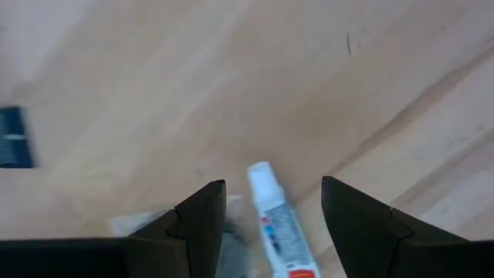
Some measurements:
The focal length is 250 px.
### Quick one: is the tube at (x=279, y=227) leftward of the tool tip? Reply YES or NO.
NO

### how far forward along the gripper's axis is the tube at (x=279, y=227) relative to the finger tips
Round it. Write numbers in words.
Five centimetres

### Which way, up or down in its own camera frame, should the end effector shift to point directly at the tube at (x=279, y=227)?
Down

